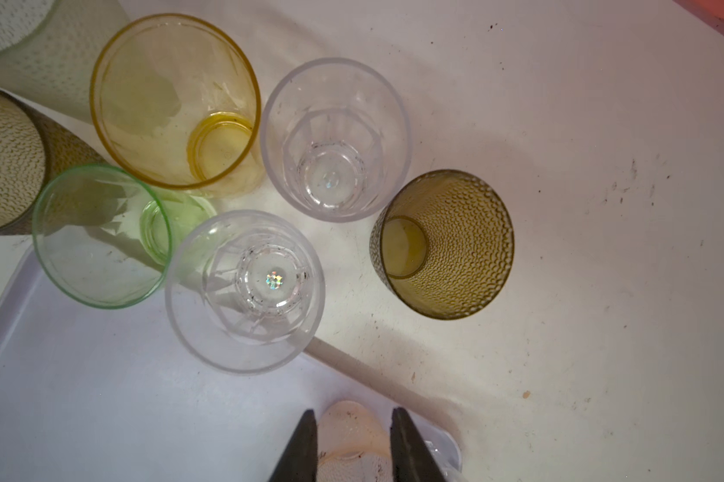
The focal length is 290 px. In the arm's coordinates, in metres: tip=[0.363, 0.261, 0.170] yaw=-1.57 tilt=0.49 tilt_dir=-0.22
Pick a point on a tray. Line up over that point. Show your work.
Tray: pixel (99, 426)
Spot straight below the gripper: (333, 325)
Offset right in the picture ~ -0.188 m
Offset up in the picture ~ -0.076 m
Picture right, in the arm's axes = (cos(yaw), sin(yaw)) = (cos(-1.57), sin(-1.57)) = (0.001, -1.000)
Picture up, in the arm's axes = (-sin(yaw), cos(yaw)) = (1.000, 0.001)
Move = offset right * picture right + offset up * picture up = -0.188 * (0.001, -1.000) + (-0.076) * (1.000, 0.001) = (-0.076, 0.188) m
Target = tip + move = (0.363, 0.261) + (-0.076, 0.188) = (0.287, 0.449) m
Length of the move = sqrt((-0.076)**2 + 0.188**2) = 0.203 m
Lined up before the move (within 0.02 m)? 0.203 >= 0.02, so no
